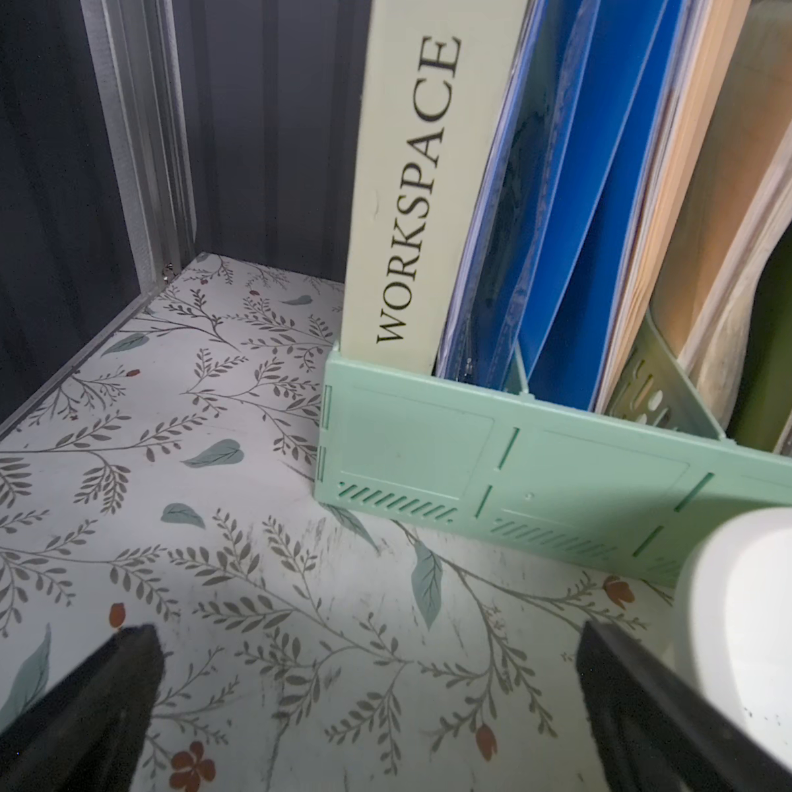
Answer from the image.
side-to-side offset of the mint-green file holder @ (x=608, y=493) from fingertips Right: 10.9 cm.
Along the line the hand is pointing, how far ahead of the fingertips does the mint-green file holder @ (x=608, y=493) lie? 9.5 cm.
